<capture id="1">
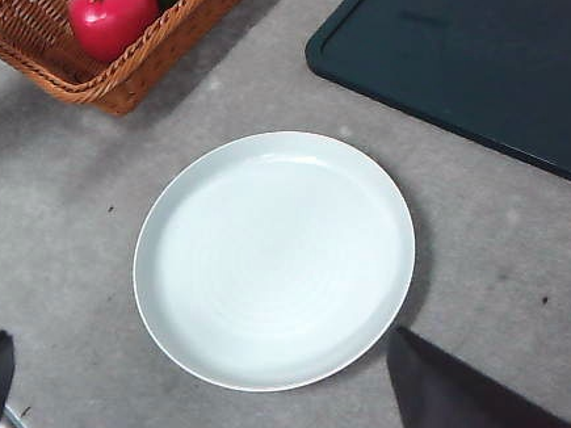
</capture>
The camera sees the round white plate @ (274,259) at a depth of 40 centimetres.
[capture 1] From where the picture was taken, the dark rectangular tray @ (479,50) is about 43 centimetres away.
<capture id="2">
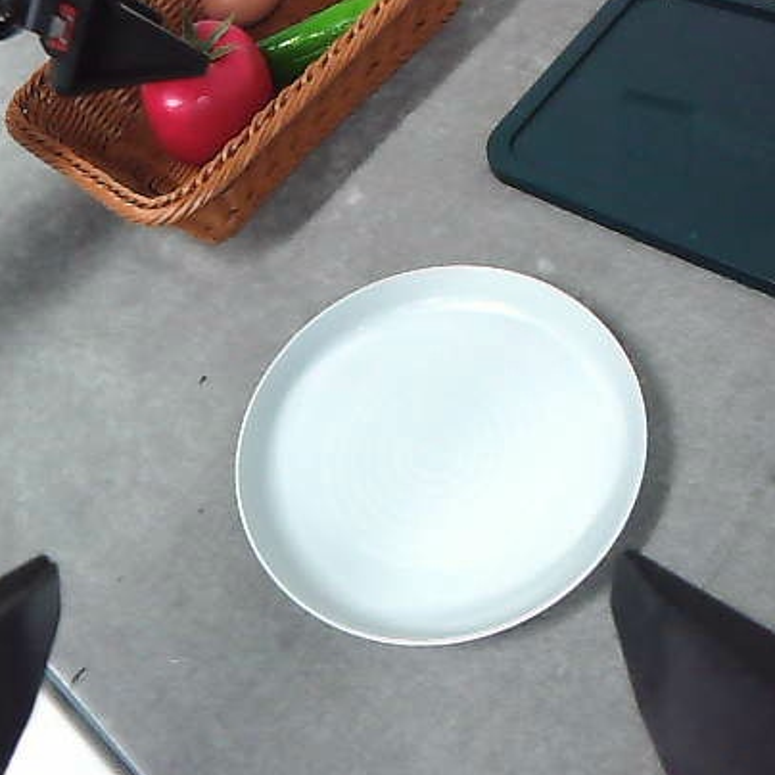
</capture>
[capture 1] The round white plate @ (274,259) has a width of 18 centimetres.
